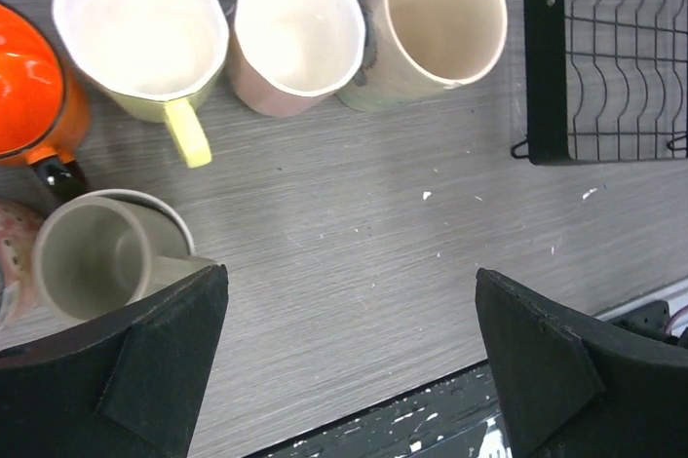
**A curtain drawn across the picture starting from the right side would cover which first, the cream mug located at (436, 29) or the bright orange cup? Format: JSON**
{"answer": "the cream mug"}

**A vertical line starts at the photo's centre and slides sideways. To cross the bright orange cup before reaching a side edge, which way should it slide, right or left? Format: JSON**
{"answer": "left"}

